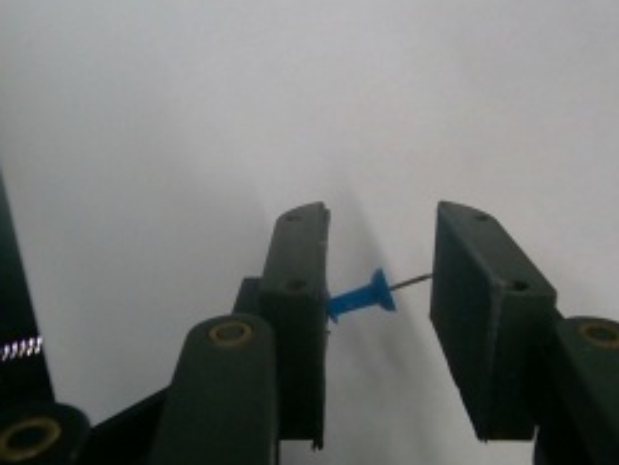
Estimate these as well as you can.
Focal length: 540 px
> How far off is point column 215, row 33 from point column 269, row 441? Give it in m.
0.132 meters
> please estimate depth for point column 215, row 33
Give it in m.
0.157 meters
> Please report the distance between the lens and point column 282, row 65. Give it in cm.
15.3 centimeters
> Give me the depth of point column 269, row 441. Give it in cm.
5.4 centimeters
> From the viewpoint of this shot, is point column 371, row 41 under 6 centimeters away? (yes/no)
no
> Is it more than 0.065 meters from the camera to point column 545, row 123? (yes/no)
yes
